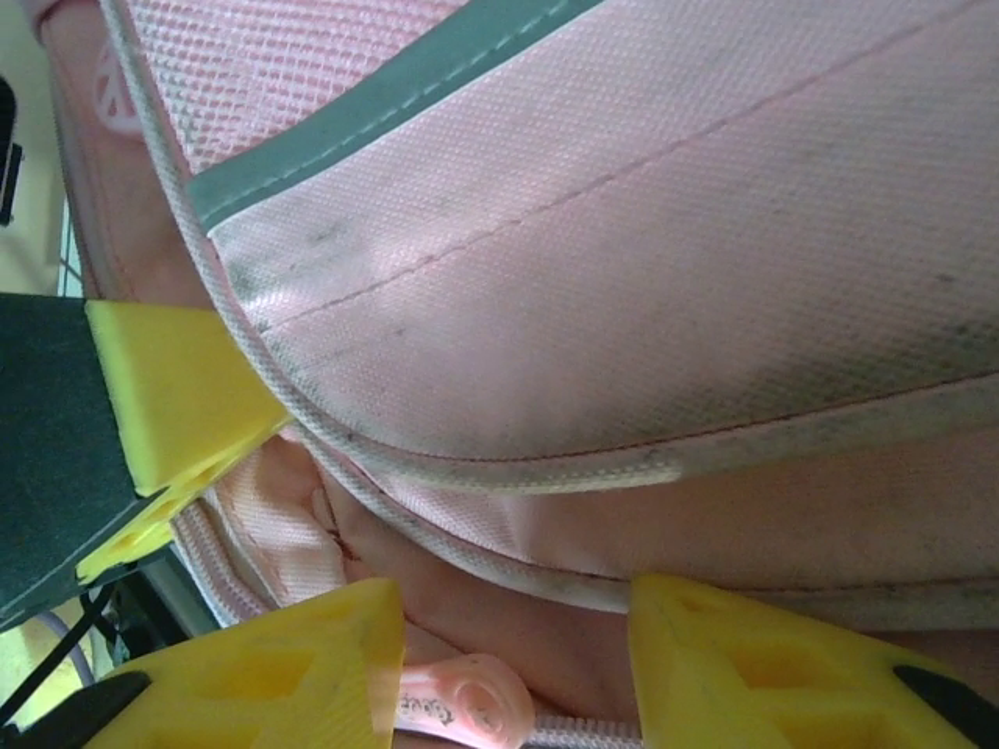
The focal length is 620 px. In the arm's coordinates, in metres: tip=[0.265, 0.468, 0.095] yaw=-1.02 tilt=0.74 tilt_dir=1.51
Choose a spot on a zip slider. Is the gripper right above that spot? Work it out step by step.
Zip slider: pixel (470, 701)
Going straight down, the gripper lands at: (538, 593)
Error right in the image ~ -0.005 m
Error up in the image ~ -0.014 m
Image right, in the arm's axes = (cos(yaw), sin(yaw)) = (cos(-1.02), sin(-1.02)) = (0.523, -0.852)
Image up, in the arm's axes = (-sin(yaw), cos(yaw)) = (0.852, 0.523)
Move = error right * image right + error up * image up = -0.005 * (0.523, -0.852) + (-0.014) * (0.852, 0.523) = (-0.015, -0.003) m
Goal = tip + move = (0.265, 0.468) + (-0.015, -0.003) = (0.250, 0.465) m
Distance to move = sqrt((-0.015)**2 + (-0.003)**2) = 0.015 m
Lined up (within 0.02 m)? 0.015 < 0.02, so yes
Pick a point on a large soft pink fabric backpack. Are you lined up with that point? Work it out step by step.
Large soft pink fabric backpack: pixel (612, 289)
Going straight down, the gripper lands at: (538, 593)
Error right in the image ~ 0.018 m
Error up in the image ~ 0.046 m
Image right, in the arm's axes = (cos(yaw), sin(yaw)) = (cos(-1.02), sin(-1.02)) = (0.523, -0.852)
Image up, in the arm's axes = (-sin(yaw), cos(yaw)) = (0.852, 0.523)
Move = error right * image right + error up * image up = 0.018 * (0.523, -0.852) + 0.046 * (0.852, 0.523) = (0.049, 0.009) m
Goal = tip + move = (0.265, 0.468) + (0.049, 0.009) = (0.314, 0.477) m
Distance to move = sqrt(0.049**2 + 0.009**2) = 0.050 m
Lined up (within 0.02 m)? 0.050 >= 0.02, so no
